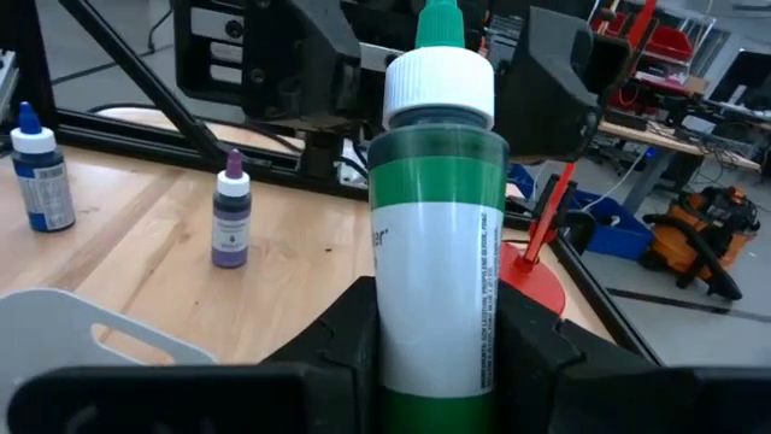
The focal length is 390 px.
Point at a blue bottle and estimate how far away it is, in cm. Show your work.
Location: (39, 158)
Opposite edges: (23, 102), (55, 231)
Span in the image = √((55 - 23)² + (231 - 102)²) = 133 px
Physical span ≈ 11.7 cm
Distance from the camera = focal length × physical span / span in the image = 390 × 11.7 / 133 = 34.3 cm
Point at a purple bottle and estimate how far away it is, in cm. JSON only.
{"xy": [234, 187], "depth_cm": 34.2}
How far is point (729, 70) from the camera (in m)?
3.795
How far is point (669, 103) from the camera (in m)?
3.253
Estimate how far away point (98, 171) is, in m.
0.469
